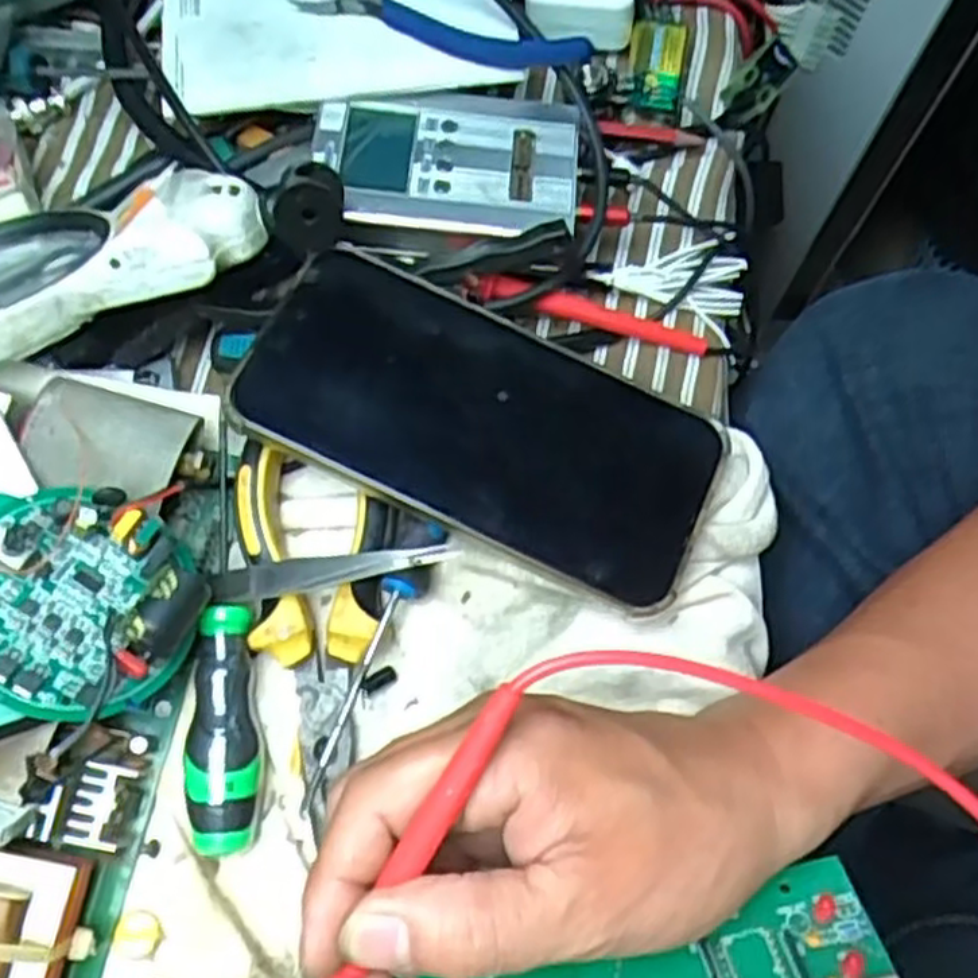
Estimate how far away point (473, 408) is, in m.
0.321
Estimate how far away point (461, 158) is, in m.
0.357
